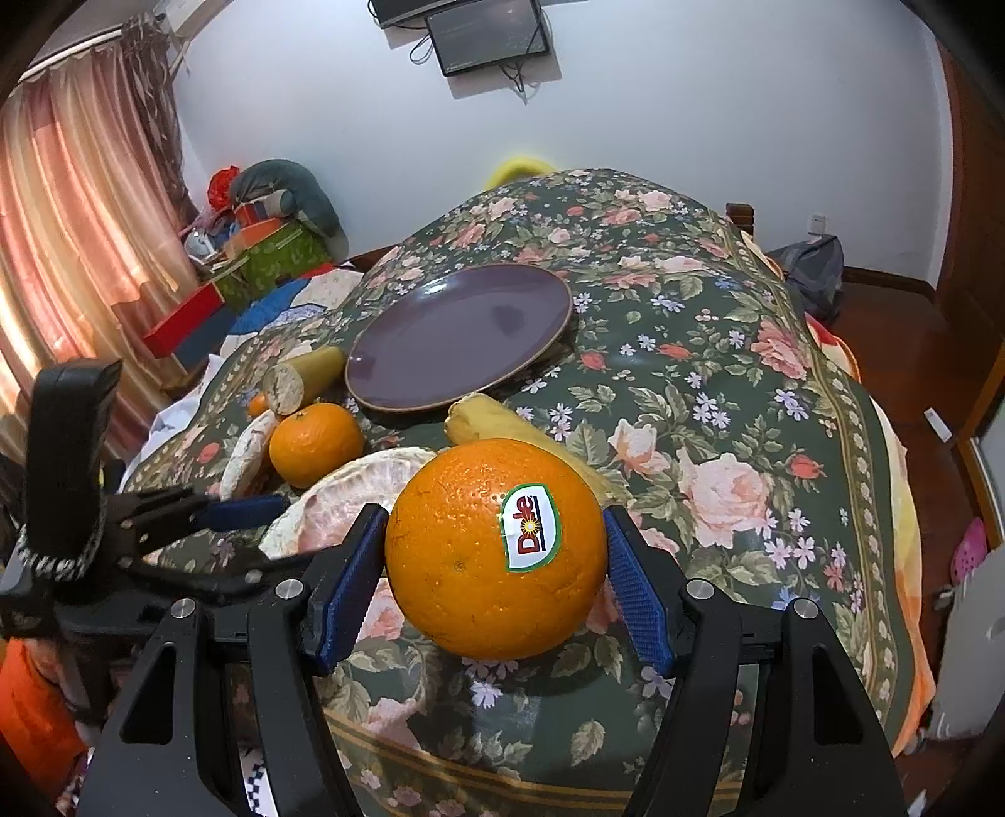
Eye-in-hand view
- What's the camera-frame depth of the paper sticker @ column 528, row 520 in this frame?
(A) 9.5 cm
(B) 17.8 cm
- (A)
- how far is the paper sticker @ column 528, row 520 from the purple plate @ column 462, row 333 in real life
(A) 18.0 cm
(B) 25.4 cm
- (B)
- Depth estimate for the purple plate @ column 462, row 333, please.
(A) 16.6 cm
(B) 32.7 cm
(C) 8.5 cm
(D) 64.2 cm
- (B)
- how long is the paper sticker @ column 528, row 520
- 2.2 cm
